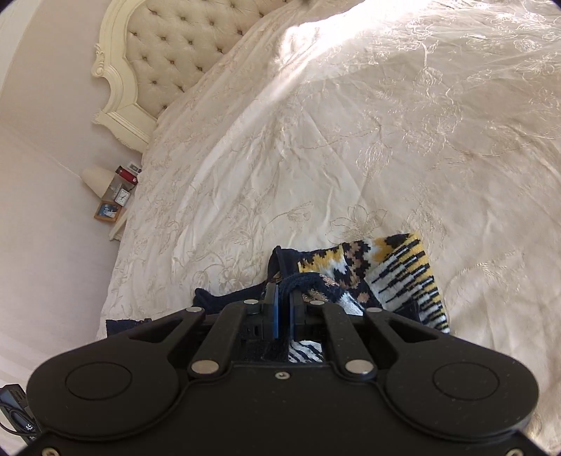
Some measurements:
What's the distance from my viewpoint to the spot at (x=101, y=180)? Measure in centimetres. 149.0 cm
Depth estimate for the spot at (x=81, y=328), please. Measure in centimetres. 108.2 cm
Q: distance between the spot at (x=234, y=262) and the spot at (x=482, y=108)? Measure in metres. 0.400 m
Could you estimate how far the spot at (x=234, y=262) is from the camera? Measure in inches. 15.4 in
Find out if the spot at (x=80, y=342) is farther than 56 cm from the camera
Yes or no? yes
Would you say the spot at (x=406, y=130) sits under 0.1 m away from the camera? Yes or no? no
